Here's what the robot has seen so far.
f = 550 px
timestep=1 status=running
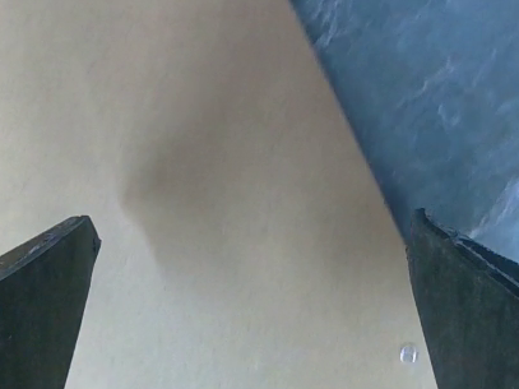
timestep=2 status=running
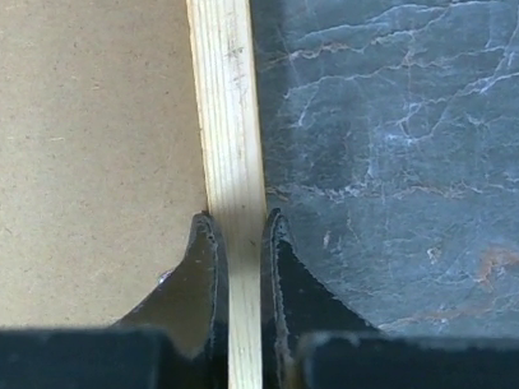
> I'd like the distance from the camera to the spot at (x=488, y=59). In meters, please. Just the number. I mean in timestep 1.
0.147
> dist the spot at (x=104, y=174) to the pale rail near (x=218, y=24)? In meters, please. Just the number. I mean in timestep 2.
0.057
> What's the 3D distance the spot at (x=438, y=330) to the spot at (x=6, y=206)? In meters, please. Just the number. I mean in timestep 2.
0.138
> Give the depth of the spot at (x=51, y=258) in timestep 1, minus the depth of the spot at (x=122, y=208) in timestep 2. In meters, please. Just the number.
-0.046
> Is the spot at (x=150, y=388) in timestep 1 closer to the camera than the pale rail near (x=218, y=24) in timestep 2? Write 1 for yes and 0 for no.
0
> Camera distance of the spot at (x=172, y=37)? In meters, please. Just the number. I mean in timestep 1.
0.157
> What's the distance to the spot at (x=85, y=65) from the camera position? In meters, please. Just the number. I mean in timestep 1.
0.163
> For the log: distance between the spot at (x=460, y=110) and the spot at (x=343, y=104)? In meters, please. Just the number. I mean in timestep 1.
0.032
